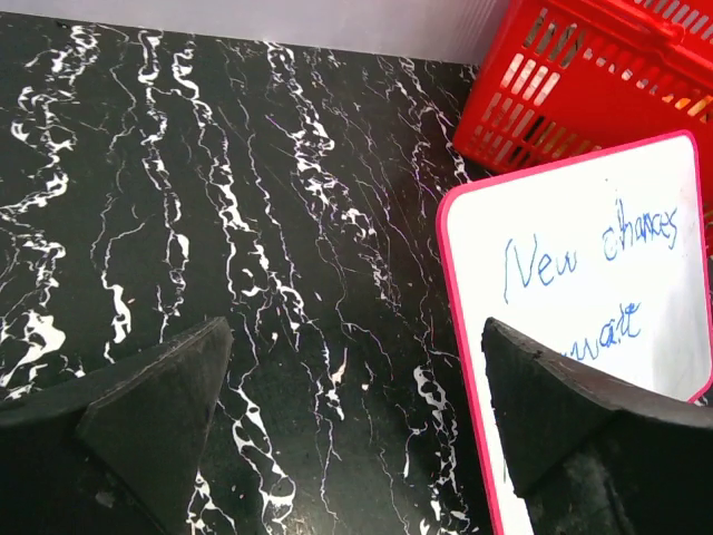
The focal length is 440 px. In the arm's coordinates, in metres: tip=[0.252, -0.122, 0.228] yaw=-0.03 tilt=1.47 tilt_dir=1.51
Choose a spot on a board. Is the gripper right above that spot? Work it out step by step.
Board: pixel (580, 250)
Going straight down, the gripper lands at: (266, 455)
Gap right in the image ≈ 0.213 m
Gap up in the image ≈ 0.141 m
Image right, in the arm's axes = (cos(yaw), sin(yaw)) = (cos(-0.03), sin(-0.03)) = (1.000, -0.030)
Image up, in the arm's axes = (-sin(yaw), cos(yaw)) = (0.030, 1.000)
Move = gap right × image right + gap up × image up = 0.213 × (1.000, -0.030) + 0.141 × (0.030, 1.000) = (0.217, 0.135) m
Target = tip + move = (0.252, -0.122) + (0.217, 0.135) = (0.469, 0.013) m
Distance to move = √(0.217² + 0.135²) = 0.256 m
Lined up (within 0.02 m)? 0.256 ≥ 0.02, so no
